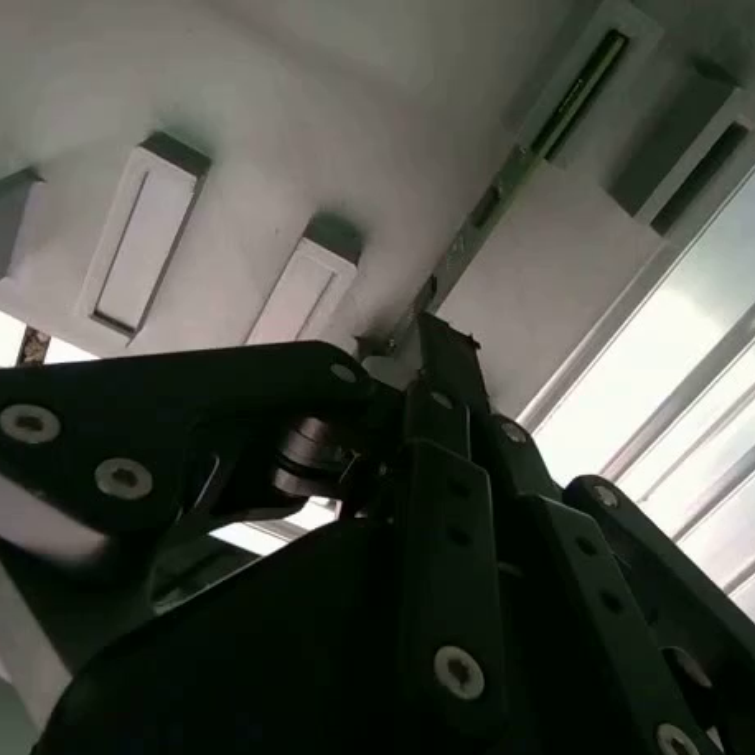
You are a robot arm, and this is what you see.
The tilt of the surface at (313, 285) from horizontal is 3 degrees.
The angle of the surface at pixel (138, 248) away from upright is 88 degrees.
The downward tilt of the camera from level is 58 degrees.
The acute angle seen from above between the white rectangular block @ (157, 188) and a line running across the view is 61 degrees.
